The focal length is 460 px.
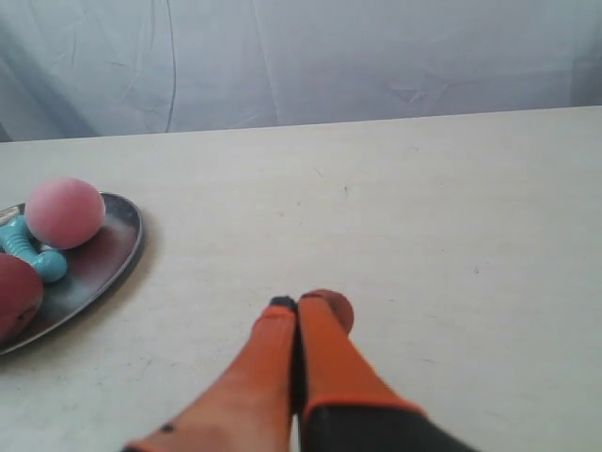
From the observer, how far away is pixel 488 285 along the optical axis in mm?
388

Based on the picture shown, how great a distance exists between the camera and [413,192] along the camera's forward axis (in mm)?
516

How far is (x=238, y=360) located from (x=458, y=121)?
0.620 metres

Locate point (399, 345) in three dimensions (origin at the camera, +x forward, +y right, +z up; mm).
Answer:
(353, 75, -104)

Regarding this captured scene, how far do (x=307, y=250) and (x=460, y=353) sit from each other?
0.573 ft

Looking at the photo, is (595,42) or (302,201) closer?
(302,201)

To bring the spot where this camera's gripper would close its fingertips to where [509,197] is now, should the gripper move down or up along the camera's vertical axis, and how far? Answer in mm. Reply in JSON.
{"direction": "up", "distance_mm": 42}

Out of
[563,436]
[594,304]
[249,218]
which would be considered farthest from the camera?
[249,218]

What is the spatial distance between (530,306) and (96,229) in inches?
17.33

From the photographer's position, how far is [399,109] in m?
0.805

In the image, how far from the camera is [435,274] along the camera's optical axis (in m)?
0.408

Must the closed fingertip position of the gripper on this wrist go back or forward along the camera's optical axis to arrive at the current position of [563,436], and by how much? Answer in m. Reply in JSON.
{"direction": "forward", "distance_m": 0.162}

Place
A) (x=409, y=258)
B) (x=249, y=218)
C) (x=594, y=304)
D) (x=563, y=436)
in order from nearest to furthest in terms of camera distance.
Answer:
(x=563, y=436)
(x=594, y=304)
(x=409, y=258)
(x=249, y=218)

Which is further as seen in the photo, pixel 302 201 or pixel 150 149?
pixel 150 149

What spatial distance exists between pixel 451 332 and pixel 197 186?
37.1cm

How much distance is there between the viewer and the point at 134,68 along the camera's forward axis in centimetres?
87.8

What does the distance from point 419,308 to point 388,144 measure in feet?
0.953

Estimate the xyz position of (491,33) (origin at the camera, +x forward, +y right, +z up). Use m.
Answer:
(0.701, 0.287, 0.260)

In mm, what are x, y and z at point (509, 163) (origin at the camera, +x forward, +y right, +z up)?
(535, 240, 50)

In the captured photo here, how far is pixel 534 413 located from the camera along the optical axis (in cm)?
29.6

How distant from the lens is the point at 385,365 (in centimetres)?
34.0

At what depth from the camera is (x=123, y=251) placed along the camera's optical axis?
1.616 feet

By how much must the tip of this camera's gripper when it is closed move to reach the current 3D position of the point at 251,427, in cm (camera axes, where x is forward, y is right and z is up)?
(-5.7, -0.6, 0.2)

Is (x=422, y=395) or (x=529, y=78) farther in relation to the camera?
(x=529, y=78)

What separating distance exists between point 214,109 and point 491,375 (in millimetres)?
706

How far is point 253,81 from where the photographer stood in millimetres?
837

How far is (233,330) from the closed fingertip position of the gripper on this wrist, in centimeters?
28.3
